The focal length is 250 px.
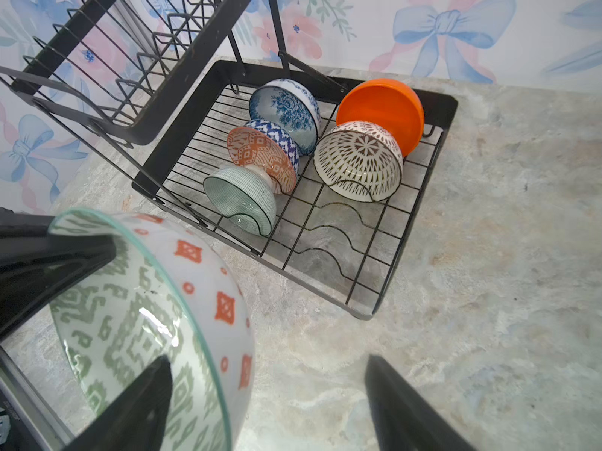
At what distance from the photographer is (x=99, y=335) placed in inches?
5.08

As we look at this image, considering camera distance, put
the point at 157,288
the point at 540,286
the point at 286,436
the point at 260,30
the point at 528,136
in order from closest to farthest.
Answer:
1. the point at 157,288
2. the point at 286,436
3. the point at 540,286
4. the point at 528,136
5. the point at 260,30

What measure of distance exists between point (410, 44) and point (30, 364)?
0.797 m

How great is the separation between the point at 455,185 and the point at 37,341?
70.7 cm

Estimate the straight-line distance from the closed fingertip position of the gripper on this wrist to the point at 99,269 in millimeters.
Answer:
105

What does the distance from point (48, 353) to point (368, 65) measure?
729 millimetres

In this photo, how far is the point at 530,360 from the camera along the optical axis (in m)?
0.296

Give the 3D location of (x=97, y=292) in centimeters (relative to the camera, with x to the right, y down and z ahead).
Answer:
(-11.4, 3.5, 12.7)

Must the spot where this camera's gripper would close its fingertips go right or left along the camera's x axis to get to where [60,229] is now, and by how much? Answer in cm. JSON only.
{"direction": "left", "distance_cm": 9.0}

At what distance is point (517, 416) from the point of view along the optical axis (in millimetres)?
281

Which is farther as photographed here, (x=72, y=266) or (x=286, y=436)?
(x=286, y=436)

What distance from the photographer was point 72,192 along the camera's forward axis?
49.9cm

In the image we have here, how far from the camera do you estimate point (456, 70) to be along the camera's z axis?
43.5 cm

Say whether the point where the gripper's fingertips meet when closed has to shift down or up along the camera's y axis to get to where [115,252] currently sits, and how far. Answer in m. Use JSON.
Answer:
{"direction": "up", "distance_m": 0.037}

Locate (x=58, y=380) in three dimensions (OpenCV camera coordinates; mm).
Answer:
(-386, 231, 353)

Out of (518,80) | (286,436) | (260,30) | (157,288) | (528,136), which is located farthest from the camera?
(260,30)

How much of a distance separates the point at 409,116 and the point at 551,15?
200 millimetres

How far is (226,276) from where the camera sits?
0.303ft

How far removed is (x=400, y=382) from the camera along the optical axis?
3.15 inches

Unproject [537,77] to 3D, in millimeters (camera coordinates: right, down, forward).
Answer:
(330, -197, 407)

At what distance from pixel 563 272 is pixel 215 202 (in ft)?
1.412

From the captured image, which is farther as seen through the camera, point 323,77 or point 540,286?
point 323,77

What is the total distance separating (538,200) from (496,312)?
147 millimetres

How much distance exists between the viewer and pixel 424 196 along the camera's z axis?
378mm

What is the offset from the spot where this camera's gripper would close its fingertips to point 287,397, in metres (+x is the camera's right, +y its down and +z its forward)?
(-0.005, 0.147, 0.216)

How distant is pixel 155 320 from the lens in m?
0.145

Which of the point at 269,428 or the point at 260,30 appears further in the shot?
the point at 260,30
